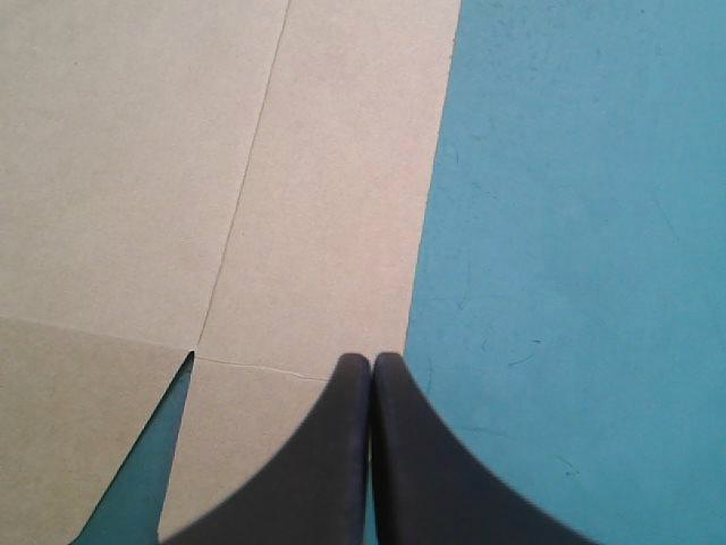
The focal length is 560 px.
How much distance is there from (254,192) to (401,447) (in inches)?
8.96

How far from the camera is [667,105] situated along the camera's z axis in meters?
0.334

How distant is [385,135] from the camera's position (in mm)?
310

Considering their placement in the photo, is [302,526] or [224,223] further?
[224,223]

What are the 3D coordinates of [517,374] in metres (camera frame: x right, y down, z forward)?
(0.079, 0.065, 0.284)

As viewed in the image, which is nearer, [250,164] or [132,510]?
[132,510]

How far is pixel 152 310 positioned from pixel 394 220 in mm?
129

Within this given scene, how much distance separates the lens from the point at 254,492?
7.0 cm

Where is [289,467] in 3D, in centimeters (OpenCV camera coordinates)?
(-1.0, 3.0, 7.7)

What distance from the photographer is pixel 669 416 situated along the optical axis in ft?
0.943

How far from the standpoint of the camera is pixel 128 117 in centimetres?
29.7

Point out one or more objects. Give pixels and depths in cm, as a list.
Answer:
- box (170, 170): 29.2 cm

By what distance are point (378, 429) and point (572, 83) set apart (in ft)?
0.962

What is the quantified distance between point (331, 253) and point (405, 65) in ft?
0.394

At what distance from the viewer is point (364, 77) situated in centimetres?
31.8

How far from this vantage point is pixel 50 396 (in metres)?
0.257

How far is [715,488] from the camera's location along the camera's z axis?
280 millimetres

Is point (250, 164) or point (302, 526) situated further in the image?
point (250, 164)
